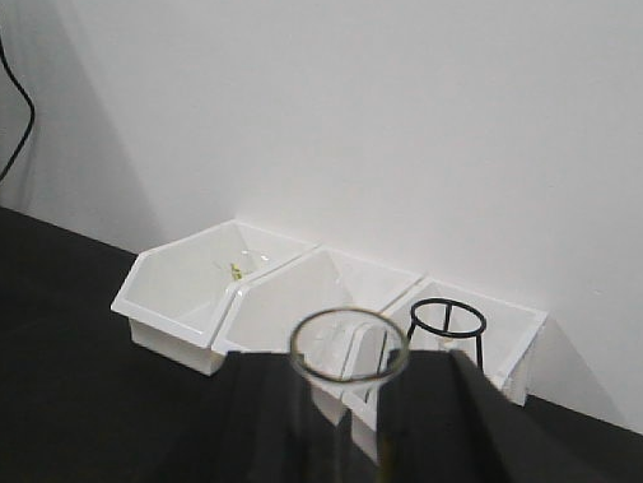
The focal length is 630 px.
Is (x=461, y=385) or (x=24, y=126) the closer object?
(x=461, y=385)

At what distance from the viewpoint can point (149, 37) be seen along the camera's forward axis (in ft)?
3.12

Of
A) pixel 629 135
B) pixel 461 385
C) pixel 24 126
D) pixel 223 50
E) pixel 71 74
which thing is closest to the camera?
pixel 461 385

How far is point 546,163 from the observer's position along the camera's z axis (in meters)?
0.70

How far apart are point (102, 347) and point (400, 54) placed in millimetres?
520

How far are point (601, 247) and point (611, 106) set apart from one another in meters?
0.15

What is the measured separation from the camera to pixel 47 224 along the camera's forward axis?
3.960ft

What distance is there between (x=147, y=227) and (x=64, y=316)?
0.24 meters

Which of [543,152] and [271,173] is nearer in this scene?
[543,152]

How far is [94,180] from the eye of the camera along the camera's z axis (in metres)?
1.10

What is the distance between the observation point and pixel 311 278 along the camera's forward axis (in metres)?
0.84

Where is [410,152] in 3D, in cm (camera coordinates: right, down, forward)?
(11.1, -11.1, 77.8)

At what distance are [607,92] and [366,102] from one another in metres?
0.28

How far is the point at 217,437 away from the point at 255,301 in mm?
664

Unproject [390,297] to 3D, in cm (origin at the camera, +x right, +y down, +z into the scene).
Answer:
(8.1, 6.7, 74.6)

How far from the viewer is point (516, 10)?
67.1 cm

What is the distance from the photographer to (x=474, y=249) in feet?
2.52

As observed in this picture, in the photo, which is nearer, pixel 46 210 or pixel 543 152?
pixel 543 152

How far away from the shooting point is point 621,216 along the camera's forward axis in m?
0.67

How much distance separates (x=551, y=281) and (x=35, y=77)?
918 millimetres

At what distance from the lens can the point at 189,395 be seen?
0.72 meters

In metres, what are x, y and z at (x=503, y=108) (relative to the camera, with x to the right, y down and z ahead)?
(0.206, -0.150, 0.705)

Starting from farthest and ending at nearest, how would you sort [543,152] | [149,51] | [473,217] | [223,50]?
[149,51], [223,50], [473,217], [543,152]
